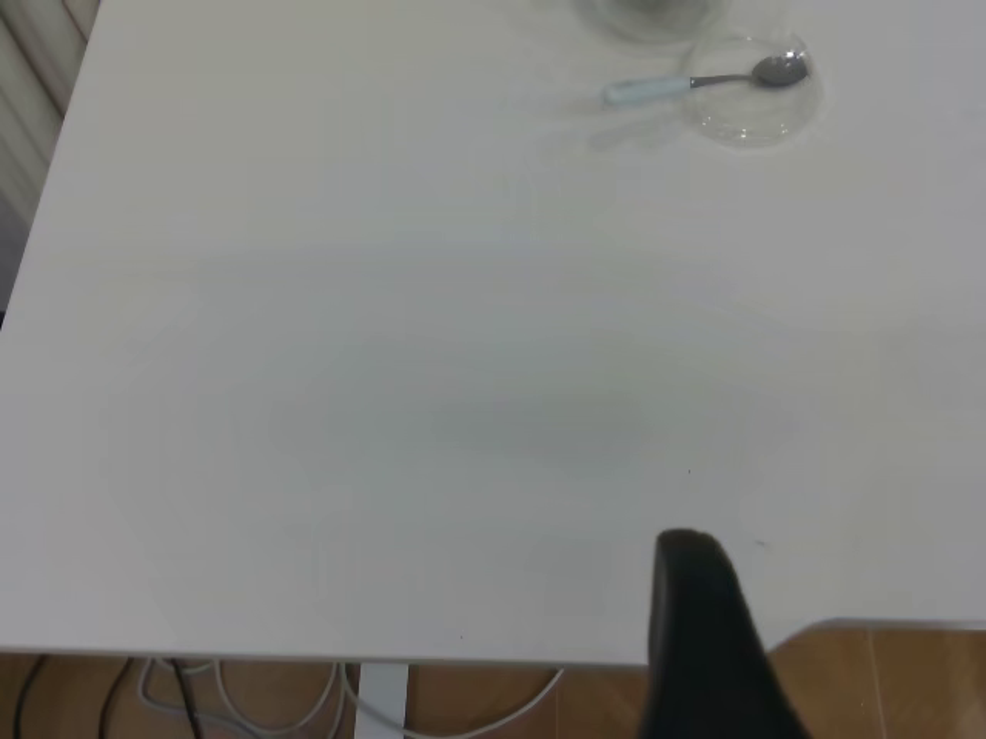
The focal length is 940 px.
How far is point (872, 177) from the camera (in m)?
0.550
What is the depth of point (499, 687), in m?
1.184
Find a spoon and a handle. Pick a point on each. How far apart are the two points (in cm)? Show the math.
Spoon: at (781, 70), depth: about 58.3 cm
Handle: at (635, 91), depth: about 58.1 cm
Gap in the image plane: about 9.1 cm
Depth gap = 58.3 - 58.1 = 0.2 cm
Total distance = sqrt(gap in the image plane^2 + depth gap^2) = sqrt(9.1^2 + 0.2^2) = 9.1 cm
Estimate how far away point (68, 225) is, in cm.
55.7
